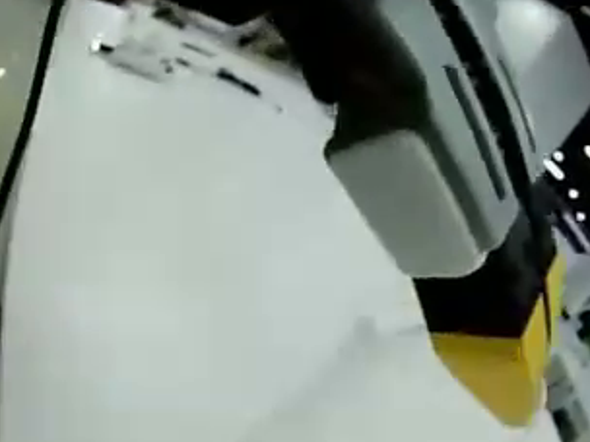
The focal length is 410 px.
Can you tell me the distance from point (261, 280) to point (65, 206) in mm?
207

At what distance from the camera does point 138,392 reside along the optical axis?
0.763 ft

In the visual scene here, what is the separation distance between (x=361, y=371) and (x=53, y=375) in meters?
0.315

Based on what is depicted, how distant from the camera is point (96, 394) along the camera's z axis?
0.691ft

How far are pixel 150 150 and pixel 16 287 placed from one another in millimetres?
298

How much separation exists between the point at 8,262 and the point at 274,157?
566 millimetres

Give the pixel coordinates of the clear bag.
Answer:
[334, 421]

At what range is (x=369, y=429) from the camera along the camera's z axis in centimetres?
35.5

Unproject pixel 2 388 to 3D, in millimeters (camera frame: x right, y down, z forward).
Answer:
(-160, 89, 172)

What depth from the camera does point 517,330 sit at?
0.080 metres

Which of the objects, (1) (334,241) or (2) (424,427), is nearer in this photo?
(2) (424,427)

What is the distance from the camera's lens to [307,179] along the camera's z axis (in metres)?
0.786

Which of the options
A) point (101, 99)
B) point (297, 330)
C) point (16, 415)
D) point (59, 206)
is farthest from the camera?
point (101, 99)

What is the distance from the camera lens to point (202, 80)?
93.2 cm

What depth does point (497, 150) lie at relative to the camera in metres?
0.075

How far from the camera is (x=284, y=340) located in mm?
371

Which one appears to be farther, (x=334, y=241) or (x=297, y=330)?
(x=334, y=241)

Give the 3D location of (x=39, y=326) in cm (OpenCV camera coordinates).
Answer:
(-16.2, 6.3, 22.0)
